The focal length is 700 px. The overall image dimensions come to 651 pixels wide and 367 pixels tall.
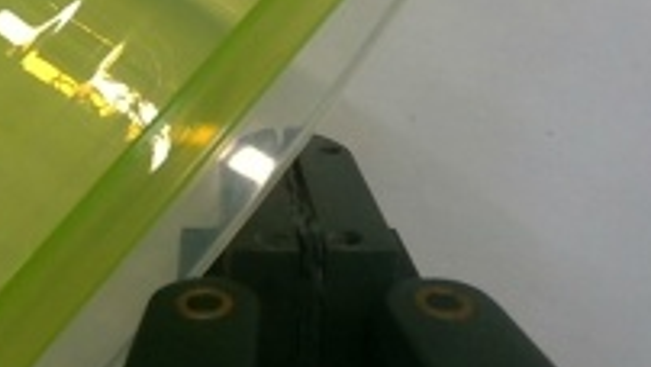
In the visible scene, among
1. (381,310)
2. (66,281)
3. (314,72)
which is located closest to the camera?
(381,310)

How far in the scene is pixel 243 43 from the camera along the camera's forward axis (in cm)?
11.9

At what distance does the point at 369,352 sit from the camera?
3.11 inches

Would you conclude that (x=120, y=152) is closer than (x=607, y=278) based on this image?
Yes

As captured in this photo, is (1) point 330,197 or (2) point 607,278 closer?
(1) point 330,197

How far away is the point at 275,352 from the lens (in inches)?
3.18

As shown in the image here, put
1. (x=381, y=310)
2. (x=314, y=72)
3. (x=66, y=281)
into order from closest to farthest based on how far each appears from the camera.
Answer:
(x=381, y=310) → (x=66, y=281) → (x=314, y=72)

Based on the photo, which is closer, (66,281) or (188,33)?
(66,281)

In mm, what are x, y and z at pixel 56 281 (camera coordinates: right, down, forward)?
(-39, 14, 98)

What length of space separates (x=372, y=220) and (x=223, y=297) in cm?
2.3

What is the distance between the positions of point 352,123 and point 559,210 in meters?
0.041

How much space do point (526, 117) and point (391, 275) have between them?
71mm

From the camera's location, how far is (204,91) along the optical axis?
11.5 cm

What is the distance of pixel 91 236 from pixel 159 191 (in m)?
0.012

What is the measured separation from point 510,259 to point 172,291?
0.250 ft

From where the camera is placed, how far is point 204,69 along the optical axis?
0.117 meters

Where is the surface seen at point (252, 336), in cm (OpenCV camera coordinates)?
(-0.7, 1.4, 6.7)

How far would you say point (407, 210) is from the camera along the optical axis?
13.2cm

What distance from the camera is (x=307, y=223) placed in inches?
3.46

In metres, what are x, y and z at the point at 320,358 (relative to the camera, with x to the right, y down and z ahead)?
(-0.001, 0.020, 0.080)

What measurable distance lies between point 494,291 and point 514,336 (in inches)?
2.44

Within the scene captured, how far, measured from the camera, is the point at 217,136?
10.9 centimetres

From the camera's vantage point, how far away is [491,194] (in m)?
0.135
